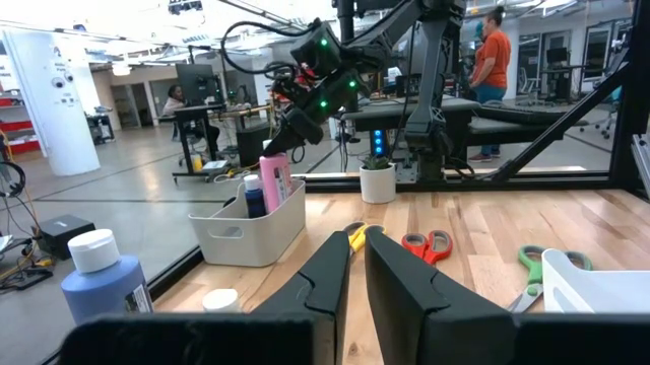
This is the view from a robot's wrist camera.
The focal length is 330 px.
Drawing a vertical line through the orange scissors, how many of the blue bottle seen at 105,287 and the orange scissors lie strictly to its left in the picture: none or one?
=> one
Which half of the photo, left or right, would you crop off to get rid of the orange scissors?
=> right
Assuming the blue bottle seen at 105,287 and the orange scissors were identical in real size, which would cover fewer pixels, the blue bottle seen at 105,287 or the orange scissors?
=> the orange scissors
